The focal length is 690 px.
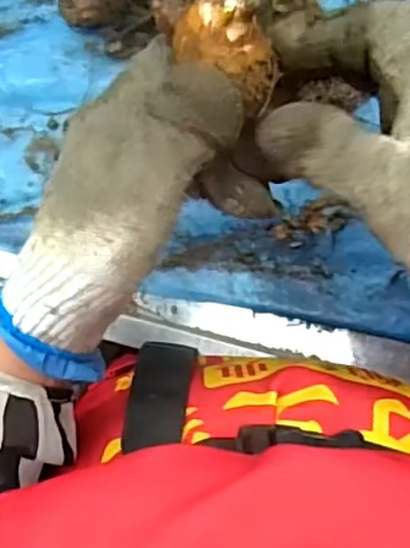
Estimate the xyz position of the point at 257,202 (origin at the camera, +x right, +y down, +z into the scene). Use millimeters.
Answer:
(23, -31, 319)

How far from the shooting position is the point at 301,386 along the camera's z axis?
334mm

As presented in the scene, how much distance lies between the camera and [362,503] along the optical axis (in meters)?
0.210

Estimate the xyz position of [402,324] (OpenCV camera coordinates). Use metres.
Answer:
(0.127, 0.034, 0.460)

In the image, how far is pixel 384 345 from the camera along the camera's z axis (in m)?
0.471

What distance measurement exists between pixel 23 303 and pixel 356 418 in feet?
0.531

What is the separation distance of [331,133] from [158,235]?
7.6 centimetres

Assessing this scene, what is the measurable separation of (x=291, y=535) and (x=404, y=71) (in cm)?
17.6

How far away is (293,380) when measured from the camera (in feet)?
1.106

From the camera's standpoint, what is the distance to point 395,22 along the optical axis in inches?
11.05

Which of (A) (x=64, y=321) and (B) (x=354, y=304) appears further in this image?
(B) (x=354, y=304)

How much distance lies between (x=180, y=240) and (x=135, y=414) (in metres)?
0.165

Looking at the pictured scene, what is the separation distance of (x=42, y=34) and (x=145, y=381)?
0.267m

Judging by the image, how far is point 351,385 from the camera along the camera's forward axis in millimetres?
343

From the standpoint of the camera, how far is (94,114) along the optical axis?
0.290m

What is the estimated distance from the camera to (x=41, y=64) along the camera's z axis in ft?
1.589

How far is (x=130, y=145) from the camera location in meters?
0.274

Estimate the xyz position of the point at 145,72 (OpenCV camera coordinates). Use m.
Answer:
(-0.025, -0.081, 0.292)

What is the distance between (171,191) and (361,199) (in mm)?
73
